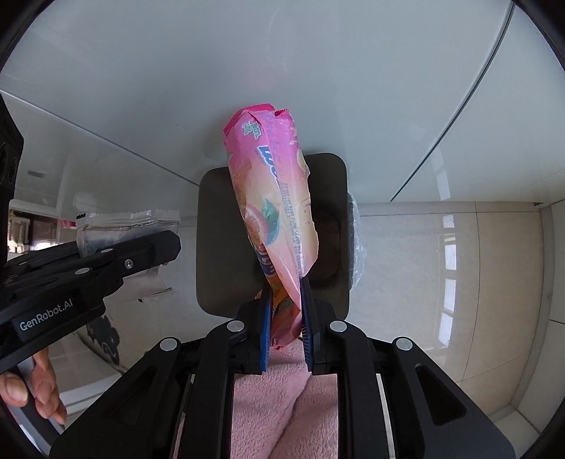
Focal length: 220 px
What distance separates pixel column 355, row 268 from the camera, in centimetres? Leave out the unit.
36.9
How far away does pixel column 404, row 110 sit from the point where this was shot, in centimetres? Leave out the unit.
15.6
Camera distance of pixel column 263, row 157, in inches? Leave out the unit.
4.3
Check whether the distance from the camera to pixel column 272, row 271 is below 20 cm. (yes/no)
yes
